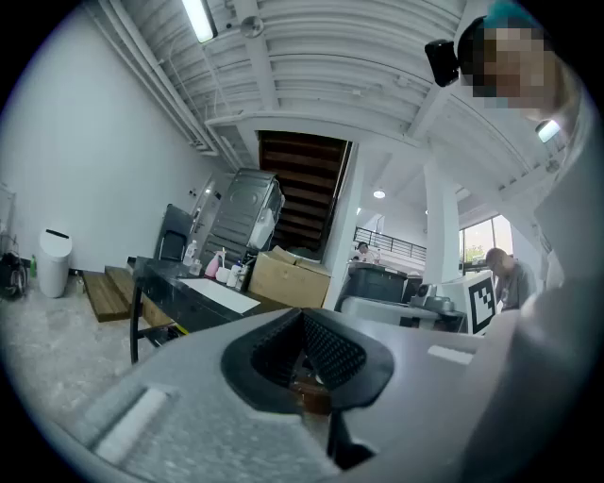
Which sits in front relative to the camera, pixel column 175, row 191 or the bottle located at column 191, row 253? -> The bottle located at column 191, row 253.
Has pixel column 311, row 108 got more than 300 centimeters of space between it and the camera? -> No.
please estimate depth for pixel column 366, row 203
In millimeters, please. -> 2499 millimeters.
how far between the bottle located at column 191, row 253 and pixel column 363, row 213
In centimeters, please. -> 304.0 centimeters.
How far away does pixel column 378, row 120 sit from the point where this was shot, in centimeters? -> 126.7 centimeters.
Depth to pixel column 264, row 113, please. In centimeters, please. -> 136.6 centimeters.
